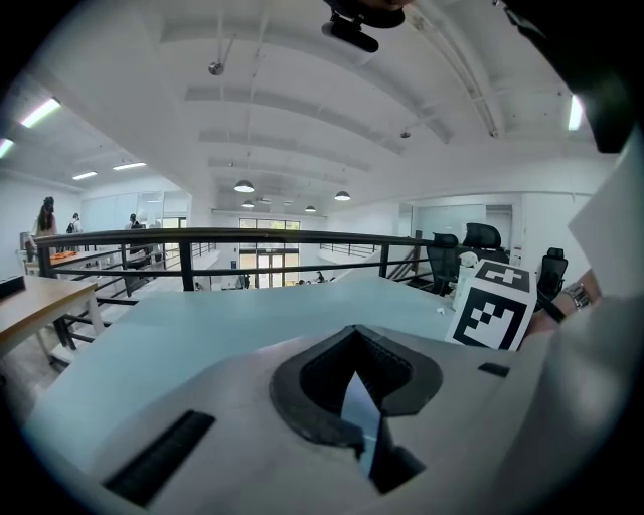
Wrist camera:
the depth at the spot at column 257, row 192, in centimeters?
About 603.6 centimeters.
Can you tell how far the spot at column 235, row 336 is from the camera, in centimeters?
About 30.8 centimeters.
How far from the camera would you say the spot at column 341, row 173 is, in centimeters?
About 550.3 centimeters.
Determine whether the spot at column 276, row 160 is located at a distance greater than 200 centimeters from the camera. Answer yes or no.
Yes.
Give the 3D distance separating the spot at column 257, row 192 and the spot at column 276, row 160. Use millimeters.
About 1986 millimeters.
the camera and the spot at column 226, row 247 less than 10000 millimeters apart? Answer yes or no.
Yes.
